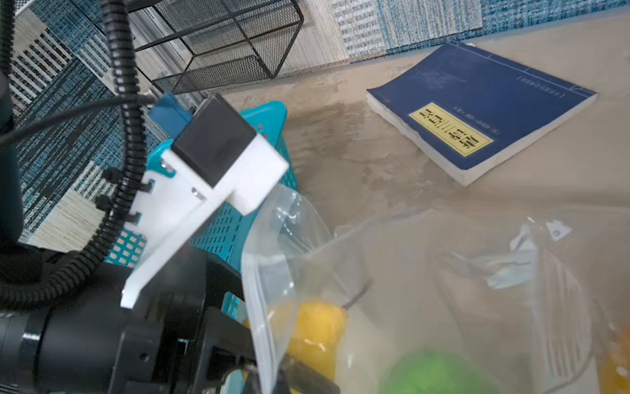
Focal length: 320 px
1. How big is the depth gap between the spot at (206, 41) and the spot at (185, 325)? Answer in centimeters.
Roughly 53.5 centimeters
2. From this vantage point, how far off is the spot at (154, 50)? Answer in centimeters.
Roughly 72.4 centimeters
3. What's the camera depth reading for the spot at (492, 97)? Answer in centimeters.
Roughly 37.4 centimeters
4. What is the depth value of the spot at (220, 392)? Answer in centimeters.
Roughly 13.9 centimeters
5. what depth is the spot at (411, 132) at
Answer in centimeters.
Roughly 38.9 centimeters
6. How far is it from the spot at (185, 325) over to the spot at (206, 41)? Answer in centimeters.
Roughly 66.8 centimeters
7. In this picture, how far from the camera is the spot at (456, 192)? Answer in centimeters.
Roughly 34.2 centimeters
